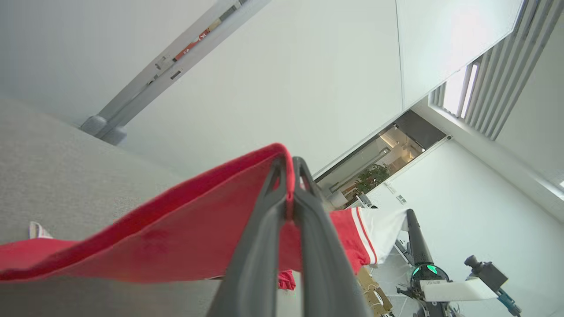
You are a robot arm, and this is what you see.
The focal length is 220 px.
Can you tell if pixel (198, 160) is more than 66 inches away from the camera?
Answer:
No.
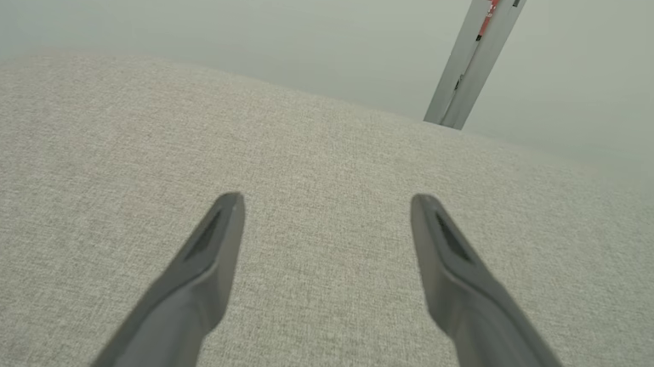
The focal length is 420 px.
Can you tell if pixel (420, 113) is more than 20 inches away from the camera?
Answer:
Yes.
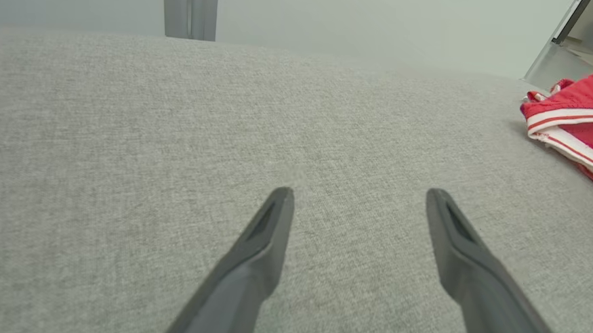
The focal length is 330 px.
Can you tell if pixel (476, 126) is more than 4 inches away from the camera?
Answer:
Yes.
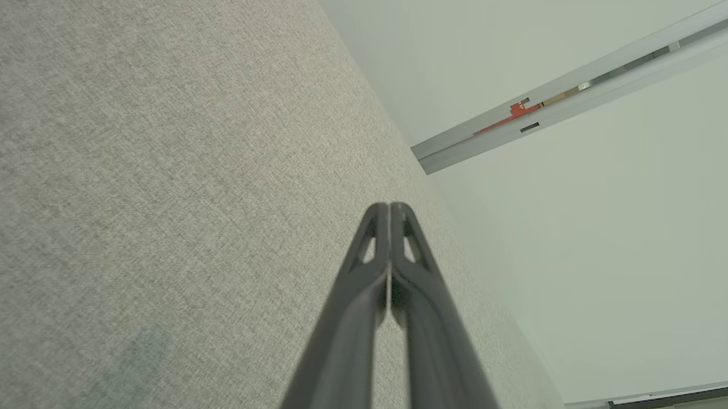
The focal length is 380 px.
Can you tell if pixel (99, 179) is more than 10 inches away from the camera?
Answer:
No.
